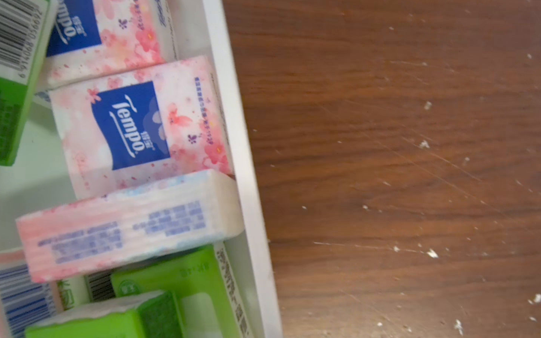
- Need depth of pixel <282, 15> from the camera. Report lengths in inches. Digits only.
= 6.6
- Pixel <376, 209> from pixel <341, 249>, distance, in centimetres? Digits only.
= 3.3
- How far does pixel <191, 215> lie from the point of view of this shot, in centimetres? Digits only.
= 9.0
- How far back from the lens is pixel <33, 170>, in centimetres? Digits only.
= 14.8
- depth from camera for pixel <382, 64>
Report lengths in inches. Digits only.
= 6.5
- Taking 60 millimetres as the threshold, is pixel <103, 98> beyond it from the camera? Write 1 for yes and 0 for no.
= 1
